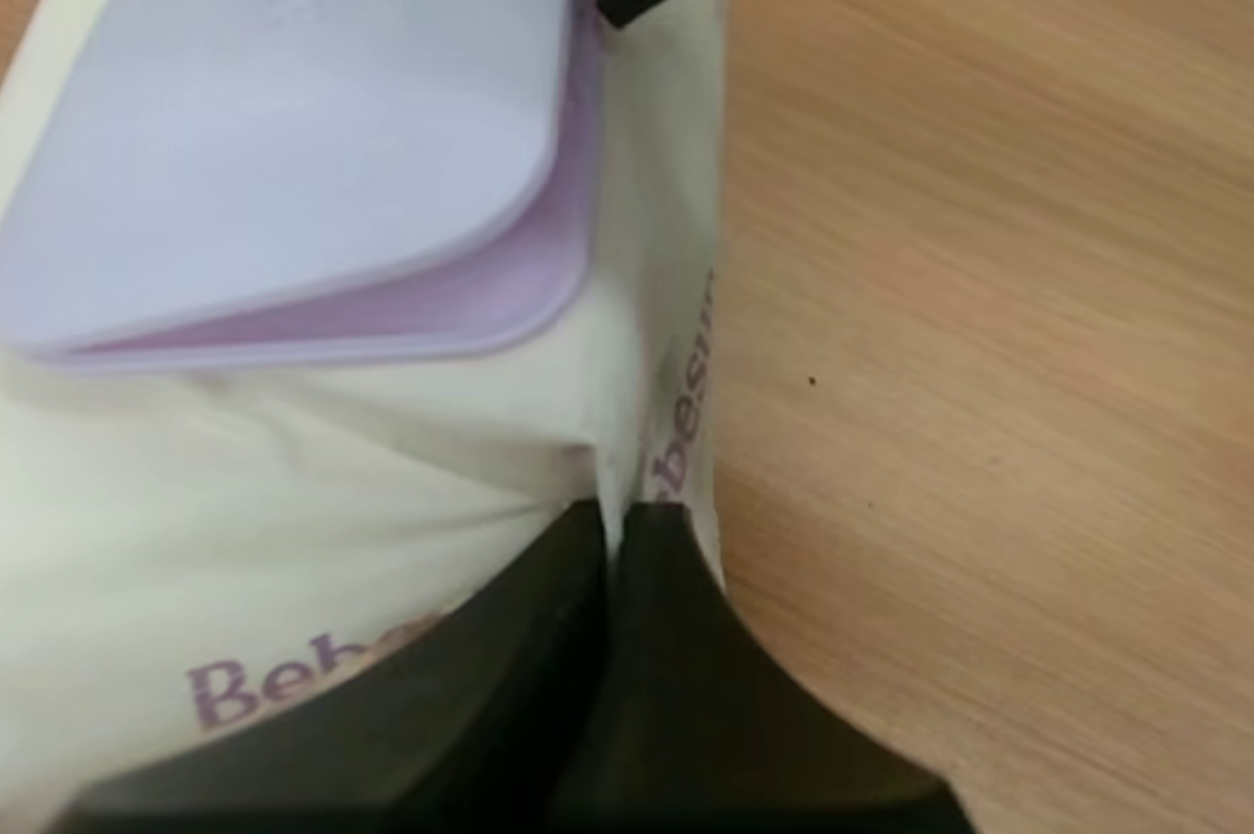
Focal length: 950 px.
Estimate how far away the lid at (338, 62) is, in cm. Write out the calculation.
True span: about 6.6 cm
Opposite edges: (72, 70), (595, 55)
Span in the image = sqrt((595 - 72)^2 + (70 - 55)^2) = 523 px
Distance = focal length * true span / span in the image = 950 * 6.6 / 523 = 12.0 cm
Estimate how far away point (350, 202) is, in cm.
9.8
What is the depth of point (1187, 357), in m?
0.239
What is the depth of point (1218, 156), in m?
0.283
